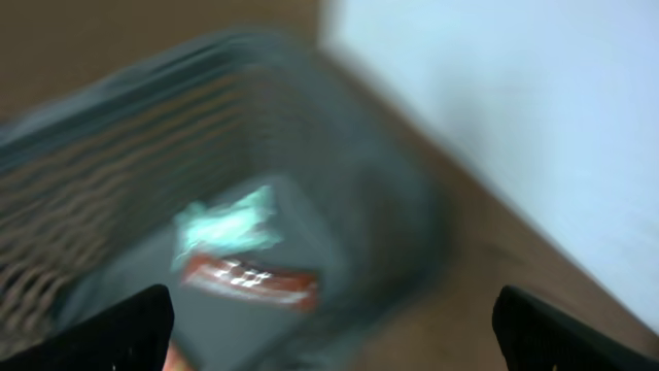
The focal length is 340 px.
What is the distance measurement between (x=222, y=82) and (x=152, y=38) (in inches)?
18.21

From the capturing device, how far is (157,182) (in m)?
0.400

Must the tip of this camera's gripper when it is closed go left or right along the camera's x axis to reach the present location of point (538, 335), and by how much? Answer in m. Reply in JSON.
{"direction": "right", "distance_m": 0.047}

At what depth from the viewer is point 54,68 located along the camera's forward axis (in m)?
0.616

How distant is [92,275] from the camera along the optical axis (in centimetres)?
44.6

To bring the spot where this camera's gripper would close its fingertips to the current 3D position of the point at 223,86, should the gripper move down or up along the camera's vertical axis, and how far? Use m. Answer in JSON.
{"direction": "up", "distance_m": 0.135}

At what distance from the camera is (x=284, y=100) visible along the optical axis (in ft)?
1.220

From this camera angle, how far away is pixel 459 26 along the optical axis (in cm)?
46.9

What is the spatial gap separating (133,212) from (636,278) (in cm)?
69.6

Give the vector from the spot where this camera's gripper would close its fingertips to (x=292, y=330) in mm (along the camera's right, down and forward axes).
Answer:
(-50, 155, 342)

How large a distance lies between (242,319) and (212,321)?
3.9 cm

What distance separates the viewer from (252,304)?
17.68 inches

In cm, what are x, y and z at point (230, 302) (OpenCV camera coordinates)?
(-13.7, 15.6, 44.9)

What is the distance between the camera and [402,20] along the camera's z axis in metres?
0.542

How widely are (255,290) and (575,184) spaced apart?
1.545ft

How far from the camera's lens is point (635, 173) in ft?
1.307

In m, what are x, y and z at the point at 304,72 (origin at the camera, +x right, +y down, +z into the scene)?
(-0.026, -0.108, 0.318)

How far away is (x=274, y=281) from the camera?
1.518ft

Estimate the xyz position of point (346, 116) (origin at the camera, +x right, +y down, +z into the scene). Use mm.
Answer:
(14, -67, 325)

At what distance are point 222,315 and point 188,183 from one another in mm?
180

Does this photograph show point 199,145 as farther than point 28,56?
No

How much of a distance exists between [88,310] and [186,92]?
32.9 cm

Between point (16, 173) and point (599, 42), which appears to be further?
point (599, 42)

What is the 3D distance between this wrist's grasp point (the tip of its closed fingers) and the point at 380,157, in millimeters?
242

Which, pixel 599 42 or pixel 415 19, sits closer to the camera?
pixel 599 42

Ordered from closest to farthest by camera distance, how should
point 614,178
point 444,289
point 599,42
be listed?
point 599,42 → point 614,178 → point 444,289

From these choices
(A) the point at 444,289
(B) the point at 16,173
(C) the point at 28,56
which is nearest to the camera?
(B) the point at 16,173
